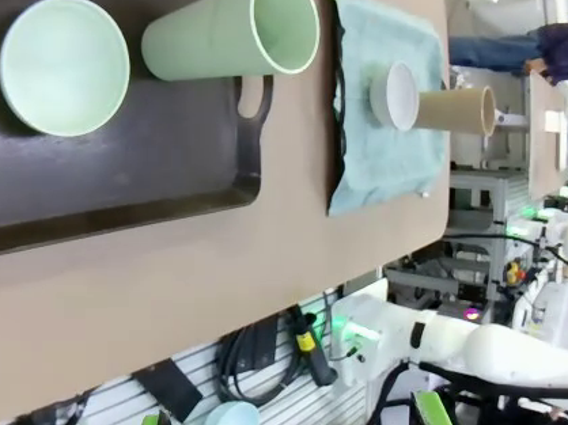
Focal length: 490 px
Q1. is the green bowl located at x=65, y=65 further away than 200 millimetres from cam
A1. Yes

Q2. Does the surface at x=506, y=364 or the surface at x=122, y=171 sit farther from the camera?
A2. Between the surface at x=506, y=364 and the surface at x=122, y=171, the greater distance from the camera belongs to the surface at x=506, y=364.

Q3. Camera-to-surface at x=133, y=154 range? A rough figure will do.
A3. Seen from the camera, the surface at x=133, y=154 lies at a depth of 513 millimetres.

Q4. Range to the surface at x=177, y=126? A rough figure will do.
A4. In this image, the depth of the surface at x=177, y=126 is roughly 568 millimetres.

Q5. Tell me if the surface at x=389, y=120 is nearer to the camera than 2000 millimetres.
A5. Yes

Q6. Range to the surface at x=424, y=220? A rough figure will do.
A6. The camera sees the surface at x=424, y=220 at a depth of 1102 millimetres.

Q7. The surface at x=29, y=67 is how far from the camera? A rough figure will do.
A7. The surface at x=29, y=67 is at a depth of 374 millimetres.

